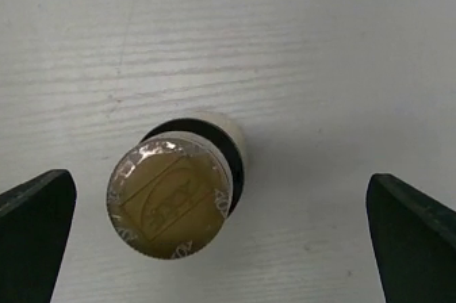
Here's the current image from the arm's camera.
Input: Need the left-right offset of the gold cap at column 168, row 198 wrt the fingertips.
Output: 1.0cm to the left.
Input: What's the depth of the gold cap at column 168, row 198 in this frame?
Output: Roughly 11.3cm.
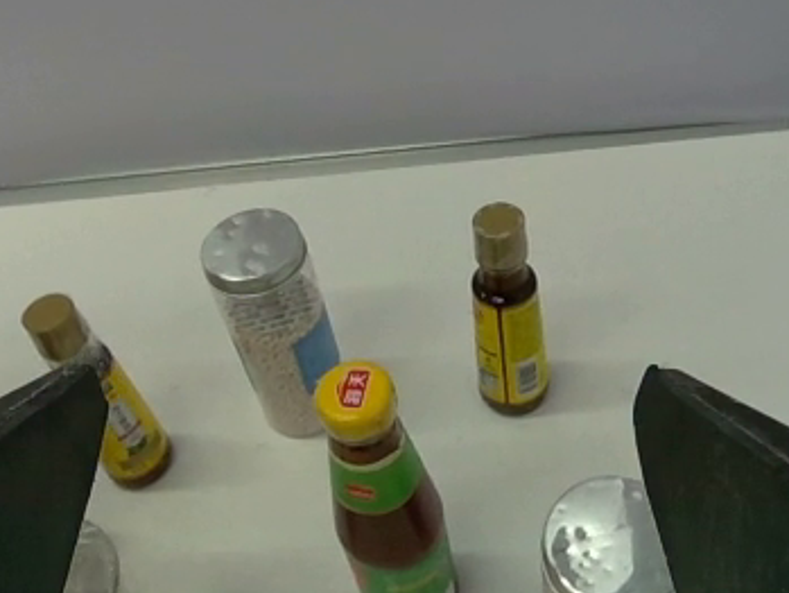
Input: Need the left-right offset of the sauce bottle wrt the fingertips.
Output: 1.1cm to the right.
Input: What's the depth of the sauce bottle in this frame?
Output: Roughly 38.4cm.
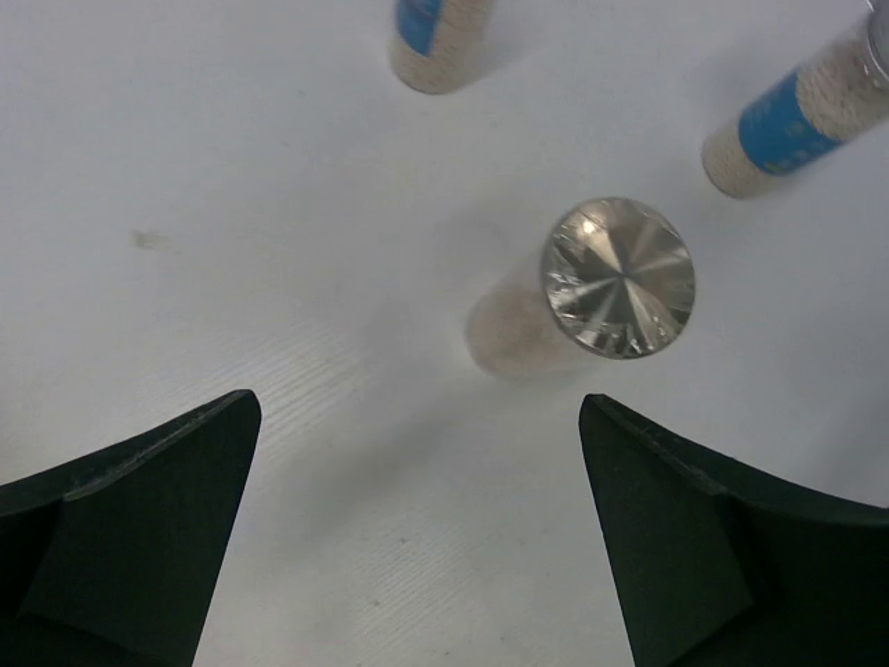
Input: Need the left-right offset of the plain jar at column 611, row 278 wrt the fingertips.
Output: 7.5cm to the right.
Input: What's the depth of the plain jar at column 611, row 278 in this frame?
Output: Roughly 21.8cm.
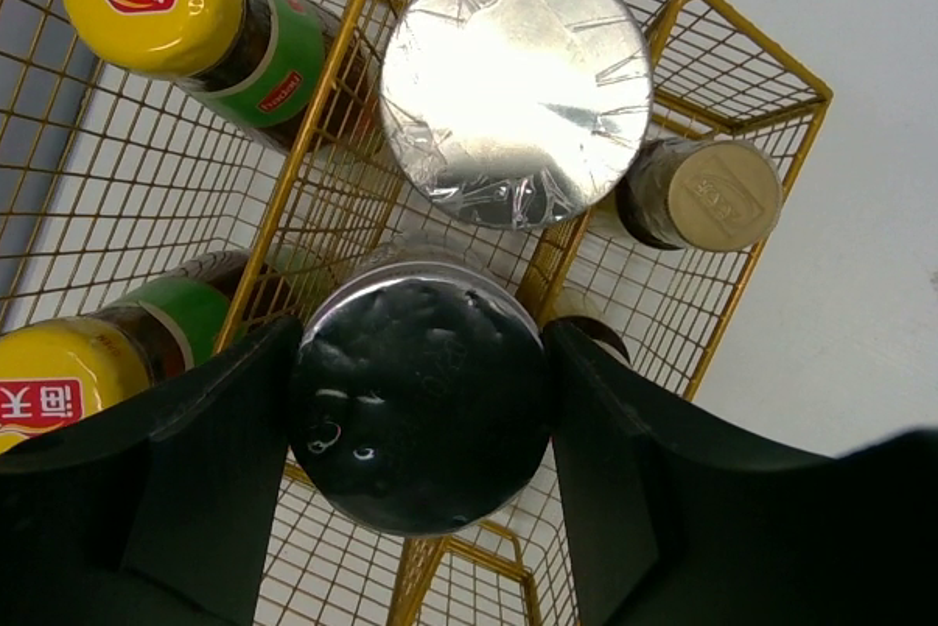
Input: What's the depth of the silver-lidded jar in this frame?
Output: Roughly 12.0cm.
